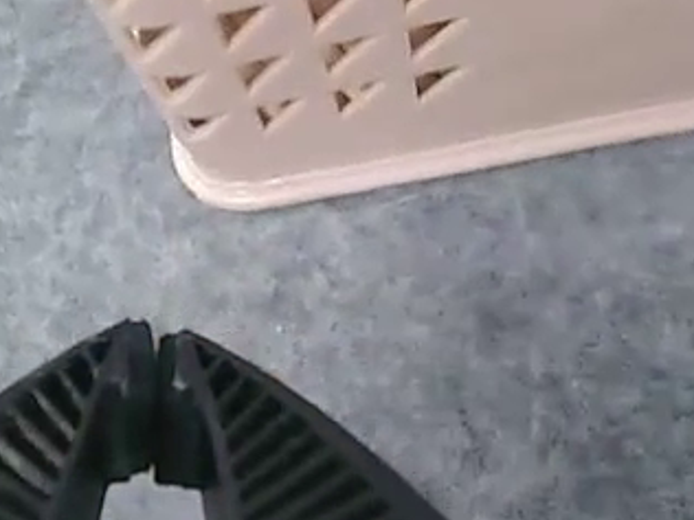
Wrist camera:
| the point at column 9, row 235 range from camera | 0.231 meters |
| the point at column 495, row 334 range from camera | 0.205 meters |
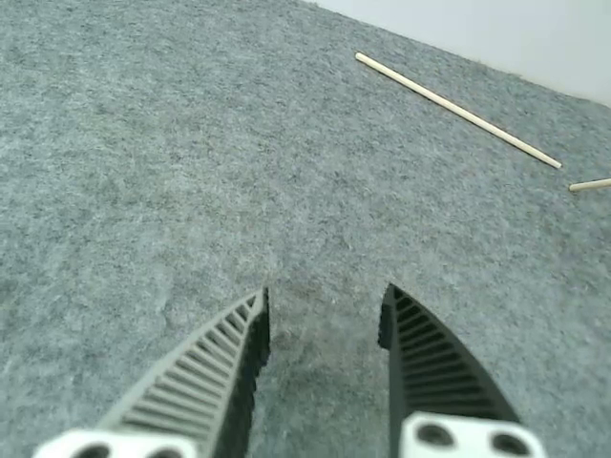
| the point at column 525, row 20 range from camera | 0.402 meters |
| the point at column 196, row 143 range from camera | 0.259 meters |
